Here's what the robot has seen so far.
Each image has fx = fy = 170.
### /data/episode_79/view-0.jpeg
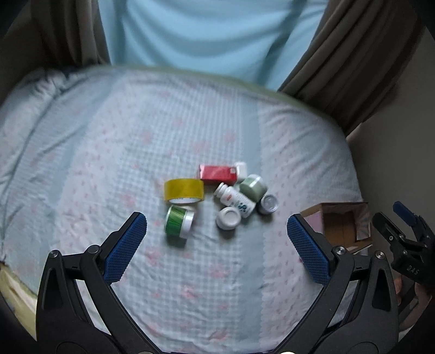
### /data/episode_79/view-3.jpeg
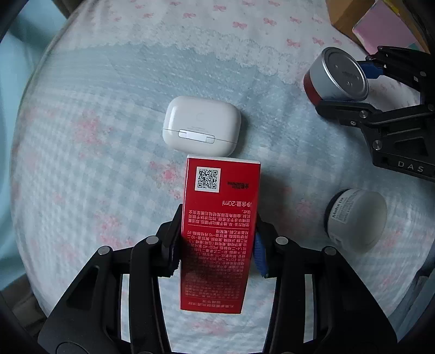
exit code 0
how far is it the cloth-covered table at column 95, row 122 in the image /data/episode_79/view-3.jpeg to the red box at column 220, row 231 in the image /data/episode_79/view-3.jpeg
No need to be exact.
159 millimetres.
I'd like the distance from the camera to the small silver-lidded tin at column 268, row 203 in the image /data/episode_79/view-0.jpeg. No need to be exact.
455 millimetres.
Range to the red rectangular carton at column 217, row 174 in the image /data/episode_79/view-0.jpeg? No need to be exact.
453 millimetres.
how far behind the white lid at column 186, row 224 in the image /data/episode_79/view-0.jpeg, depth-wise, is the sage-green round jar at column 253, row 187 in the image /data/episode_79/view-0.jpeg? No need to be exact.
93 millimetres.
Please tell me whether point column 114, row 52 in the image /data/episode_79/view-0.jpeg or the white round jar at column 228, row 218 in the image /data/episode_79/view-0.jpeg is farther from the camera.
Point column 114, row 52 in the image /data/episode_79/view-0.jpeg.
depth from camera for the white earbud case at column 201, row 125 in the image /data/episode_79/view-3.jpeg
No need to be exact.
125 millimetres.
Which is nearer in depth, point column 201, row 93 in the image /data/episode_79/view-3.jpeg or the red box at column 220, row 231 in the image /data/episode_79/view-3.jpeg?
The red box at column 220, row 231 in the image /data/episode_79/view-3.jpeg.
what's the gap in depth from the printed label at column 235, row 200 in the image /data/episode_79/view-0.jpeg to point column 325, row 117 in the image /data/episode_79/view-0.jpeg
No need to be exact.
348 millimetres.
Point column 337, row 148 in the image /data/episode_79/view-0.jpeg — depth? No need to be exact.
692 millimetres.
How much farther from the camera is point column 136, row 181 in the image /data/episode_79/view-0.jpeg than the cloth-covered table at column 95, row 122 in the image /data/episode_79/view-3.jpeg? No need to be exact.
276 millimetres.
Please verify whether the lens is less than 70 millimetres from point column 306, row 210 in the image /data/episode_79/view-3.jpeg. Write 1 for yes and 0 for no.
0
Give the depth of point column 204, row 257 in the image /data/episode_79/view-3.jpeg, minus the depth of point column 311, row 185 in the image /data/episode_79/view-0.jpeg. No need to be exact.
-463 millimetres.
